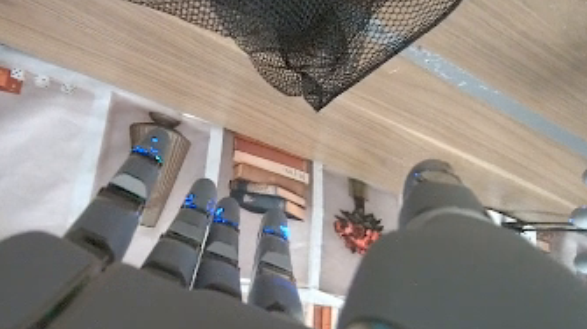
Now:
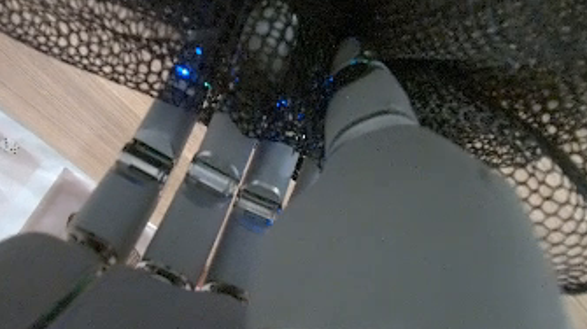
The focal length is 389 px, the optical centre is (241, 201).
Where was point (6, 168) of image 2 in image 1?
[72, 106]
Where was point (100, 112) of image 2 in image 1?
[135, 28]
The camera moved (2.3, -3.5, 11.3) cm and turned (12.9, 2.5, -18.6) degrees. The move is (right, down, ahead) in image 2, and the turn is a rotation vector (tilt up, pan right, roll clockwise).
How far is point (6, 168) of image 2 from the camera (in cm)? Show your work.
In image 1: (72, 106)
Lens distortion: small, but non-square pixels can throw off triangulation
Depth ≈ 35.2 cm
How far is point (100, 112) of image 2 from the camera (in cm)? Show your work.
In image 1: (135, 28)
Lens distortion: small, but non-square pixels can throw off triangulation
Depth ≈ 27.2 cm
